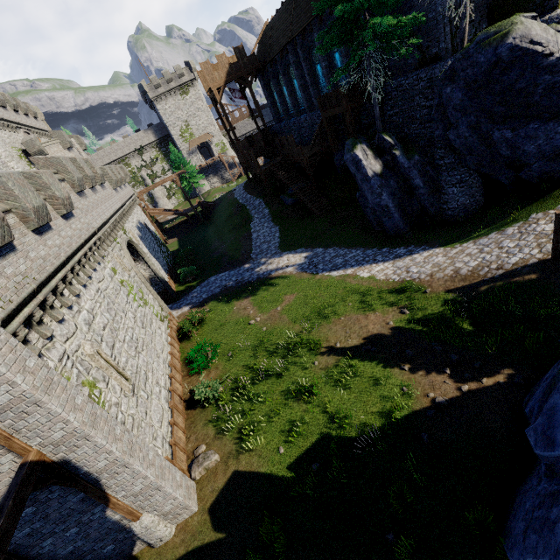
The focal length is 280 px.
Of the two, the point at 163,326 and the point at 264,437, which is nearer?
the point at 264,437

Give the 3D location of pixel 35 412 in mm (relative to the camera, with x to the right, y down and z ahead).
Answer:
(-5503, 2983, 6301)

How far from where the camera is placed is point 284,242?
24719mm

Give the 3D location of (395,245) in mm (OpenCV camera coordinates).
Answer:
(7330, -2185, 17703)

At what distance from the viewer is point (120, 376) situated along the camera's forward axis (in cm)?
1023

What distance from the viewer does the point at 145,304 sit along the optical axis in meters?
17.3

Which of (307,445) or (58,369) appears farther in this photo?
(307,445)

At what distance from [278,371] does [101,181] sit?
734 inches

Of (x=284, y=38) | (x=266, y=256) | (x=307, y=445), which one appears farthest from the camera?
(x=284, y=38)

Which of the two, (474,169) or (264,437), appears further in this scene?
(474,169)

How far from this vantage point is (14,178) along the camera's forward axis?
9.17 metres

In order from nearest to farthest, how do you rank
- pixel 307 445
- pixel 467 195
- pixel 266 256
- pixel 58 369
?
pixel 58 369, pixel 307 445, pixel 467 195, pixel 266 256

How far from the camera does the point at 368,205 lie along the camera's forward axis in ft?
63.5

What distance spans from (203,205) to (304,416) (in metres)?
39.5

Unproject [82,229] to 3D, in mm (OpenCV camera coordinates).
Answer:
(-9436, -2406, 13391)

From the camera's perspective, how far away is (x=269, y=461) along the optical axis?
9750mm

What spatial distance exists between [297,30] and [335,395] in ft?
92.2

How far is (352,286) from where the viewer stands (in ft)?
52.2

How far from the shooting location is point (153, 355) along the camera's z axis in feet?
46.7

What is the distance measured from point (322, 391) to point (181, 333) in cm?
1200

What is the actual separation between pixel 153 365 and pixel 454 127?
737 inches

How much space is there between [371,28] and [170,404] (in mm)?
20133

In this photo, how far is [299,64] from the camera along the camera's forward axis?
1030 inches
